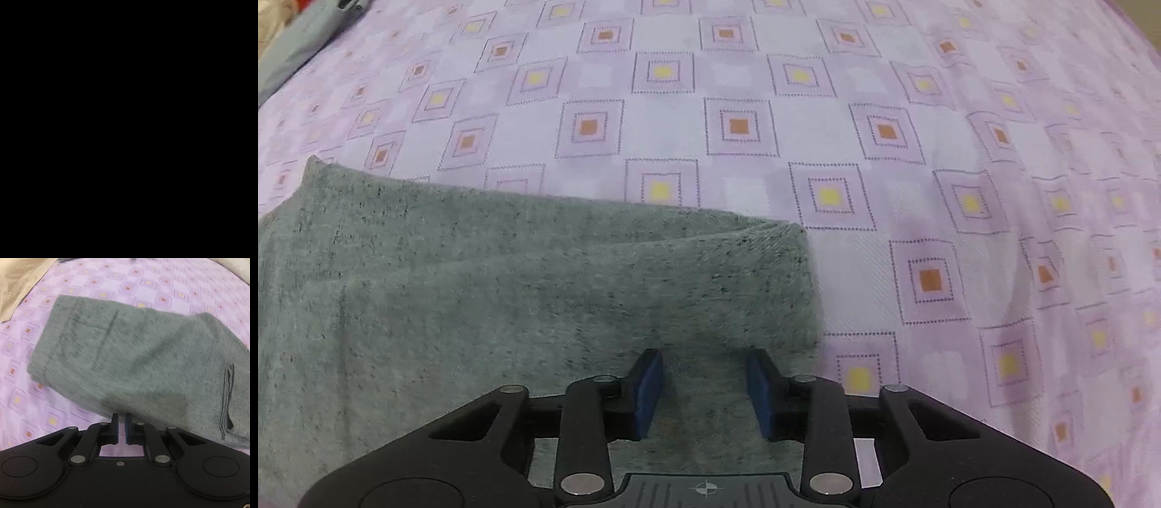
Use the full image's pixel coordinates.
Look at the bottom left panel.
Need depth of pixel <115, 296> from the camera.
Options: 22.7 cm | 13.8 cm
22.7 cm
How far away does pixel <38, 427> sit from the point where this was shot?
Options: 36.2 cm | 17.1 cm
17.1 cm
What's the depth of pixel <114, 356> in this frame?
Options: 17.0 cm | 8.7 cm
17.0 cm
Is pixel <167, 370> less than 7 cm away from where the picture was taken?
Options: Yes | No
No
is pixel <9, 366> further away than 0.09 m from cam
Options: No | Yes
Yes
